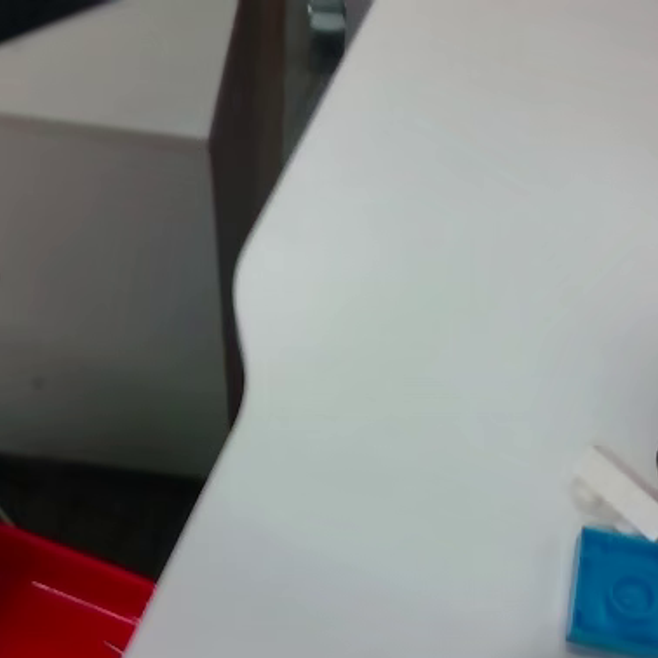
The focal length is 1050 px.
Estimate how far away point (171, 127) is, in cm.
67.2
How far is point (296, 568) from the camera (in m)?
0.311
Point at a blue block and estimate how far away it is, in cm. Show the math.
Position in the image: (632, 582)
Endpoints: (625, 654), (644, 541)
Size in the image = √((644 − 625)² + (654 − 541)²) = 115 px
Actual size ≈ 3.3 cm
Distance = focal length × actual size / size in the image = 1050 × 3.3 / 115 = 30.1 cm
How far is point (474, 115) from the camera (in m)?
0.395
